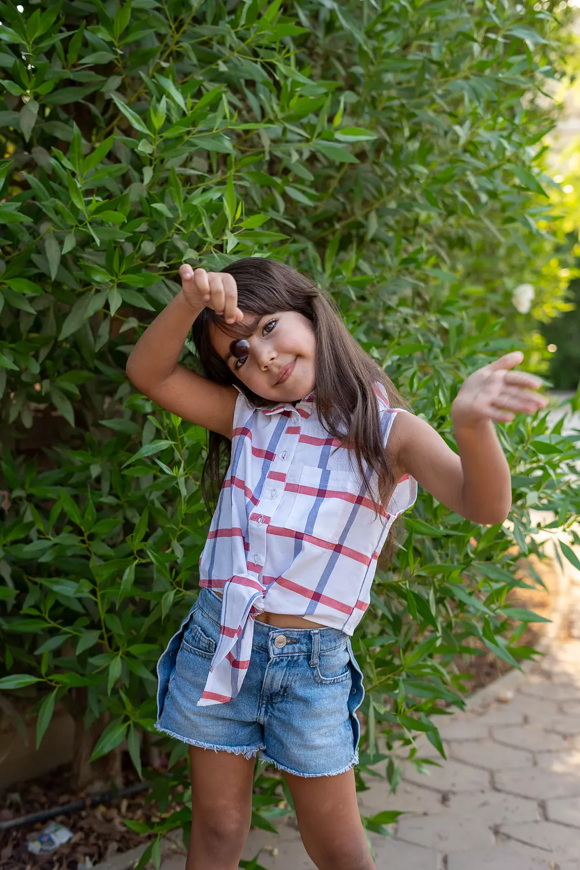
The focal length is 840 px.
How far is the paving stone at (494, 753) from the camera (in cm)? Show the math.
Edge pixels: (449, 745), (530, 765)
Real size ~ 31.9 cm
Size in pixels = sqrt((530 - 449)**2 + (765 - 745)**2) = 83 px
Depth = focal length * real size / size in pixels = 840 * 31.9 / 83 = 322.8 cm
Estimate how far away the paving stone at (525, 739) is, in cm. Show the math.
Edge pixels: (492, 731), (567, 745)
Real size ~ 30.5 cm
Size in pixels = sqrt((567 - 492)**2 + (745 - 731)**2) = 76 px
Depth = focal length * real size / size in pixels = 840 * 30.5 / 76 = 337.1 cm
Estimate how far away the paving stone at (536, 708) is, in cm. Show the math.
Edge pixels: (507, 705), (558, 705)
Real size ~ 22.4 cm
Size in pixels = 558 - 507 = 51 px
Depth = focal length * real size / size in pixels = 840 * 22.4 / 51 = 368.9 cm
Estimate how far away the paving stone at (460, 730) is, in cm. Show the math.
Edge pixels: (439, 729), (488, 729)
Real size ~ 20.2 cm
Size in pixels = 488 - 439 = 49 px
Depth = focal length * real size / size in pixels = 840 * 20.2 / 49 = 346.3 cm
